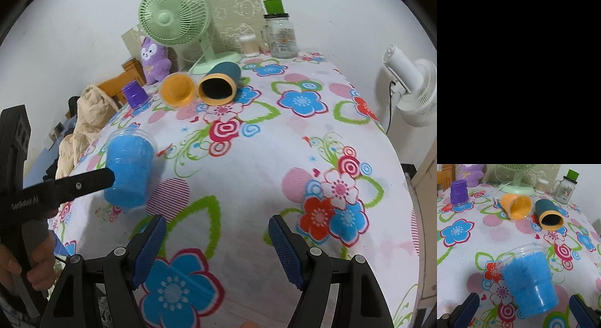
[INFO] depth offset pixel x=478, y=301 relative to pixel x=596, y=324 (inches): 2.0
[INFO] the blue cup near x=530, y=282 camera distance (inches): 4.5
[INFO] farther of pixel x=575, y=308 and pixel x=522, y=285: pixel x=522, y=285
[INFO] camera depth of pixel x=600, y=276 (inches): 8.6
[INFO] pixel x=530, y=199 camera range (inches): 10.2
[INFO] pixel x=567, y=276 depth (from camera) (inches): 7.9
